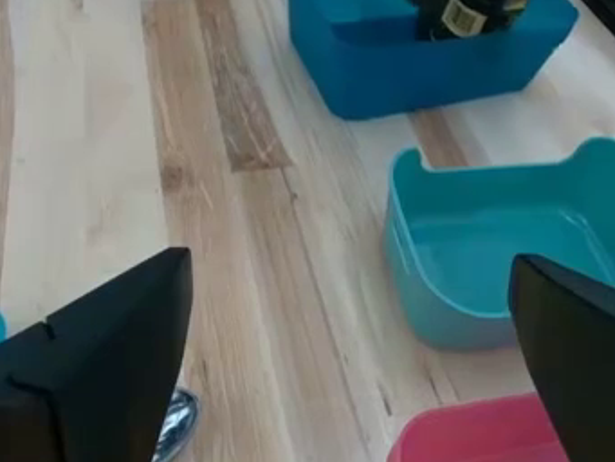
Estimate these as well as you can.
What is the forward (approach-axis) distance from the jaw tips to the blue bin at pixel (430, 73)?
294 mm
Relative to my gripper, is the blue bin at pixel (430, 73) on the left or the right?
right
